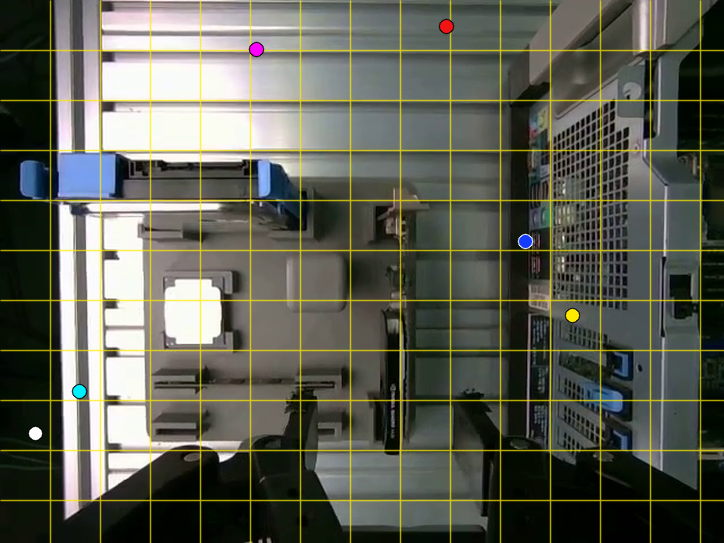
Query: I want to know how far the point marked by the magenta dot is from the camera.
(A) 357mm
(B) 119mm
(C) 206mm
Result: A
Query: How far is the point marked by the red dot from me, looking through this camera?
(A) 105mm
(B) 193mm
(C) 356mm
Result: C
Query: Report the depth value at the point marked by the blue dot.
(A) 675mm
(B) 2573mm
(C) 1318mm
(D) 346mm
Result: D
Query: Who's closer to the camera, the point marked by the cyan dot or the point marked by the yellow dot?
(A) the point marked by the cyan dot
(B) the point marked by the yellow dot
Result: B
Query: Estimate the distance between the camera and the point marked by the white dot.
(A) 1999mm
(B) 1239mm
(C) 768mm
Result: B
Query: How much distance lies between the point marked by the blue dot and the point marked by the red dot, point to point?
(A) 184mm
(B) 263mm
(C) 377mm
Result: A
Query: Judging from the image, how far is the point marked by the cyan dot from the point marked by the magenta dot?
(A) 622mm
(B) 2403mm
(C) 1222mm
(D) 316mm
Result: D
